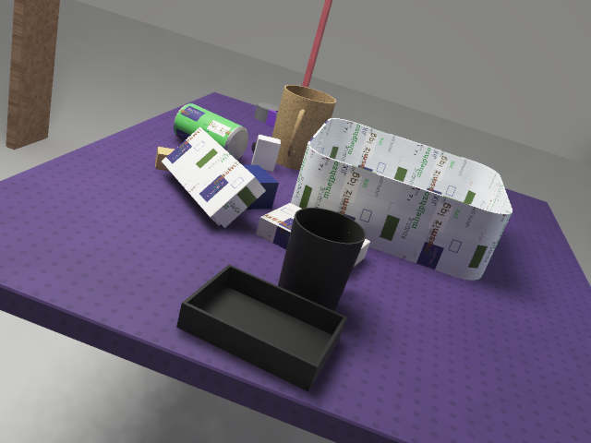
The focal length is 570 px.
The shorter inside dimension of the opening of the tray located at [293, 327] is 4 in.
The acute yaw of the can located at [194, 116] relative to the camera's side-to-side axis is 32°.
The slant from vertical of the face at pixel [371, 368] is 90°.
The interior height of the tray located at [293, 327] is 1 in.
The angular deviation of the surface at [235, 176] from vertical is 42°.
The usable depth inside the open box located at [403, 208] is 4 in.
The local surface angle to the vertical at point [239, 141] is 0°.
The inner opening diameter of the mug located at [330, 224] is 3 in.
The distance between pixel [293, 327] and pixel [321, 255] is 3 in.
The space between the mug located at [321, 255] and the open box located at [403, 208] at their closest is 5 in.
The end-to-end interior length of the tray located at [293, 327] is 5 in.
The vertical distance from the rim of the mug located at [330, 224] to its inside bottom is 4 in.
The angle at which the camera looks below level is 24°.
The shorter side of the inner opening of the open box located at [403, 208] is 10 in.
